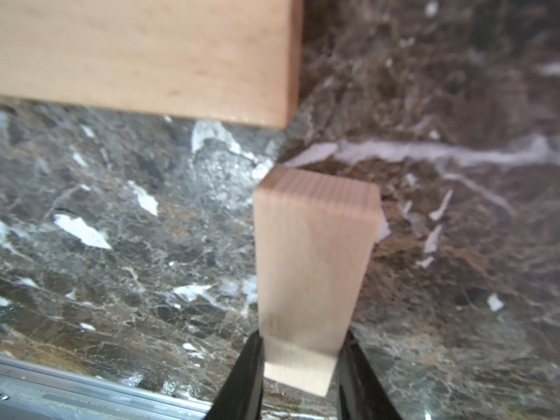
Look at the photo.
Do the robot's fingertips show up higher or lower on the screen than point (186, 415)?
higher

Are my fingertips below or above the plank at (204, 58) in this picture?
below

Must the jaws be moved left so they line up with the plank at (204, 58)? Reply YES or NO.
YES

